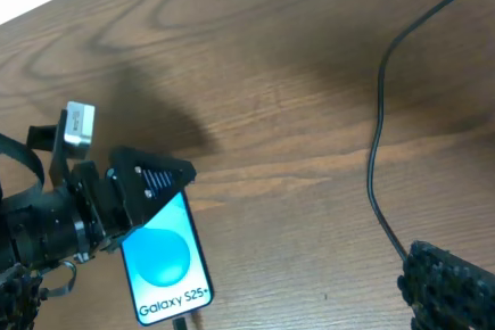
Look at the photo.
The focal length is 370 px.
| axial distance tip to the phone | 0.194 m |
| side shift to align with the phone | left 0.035 m |
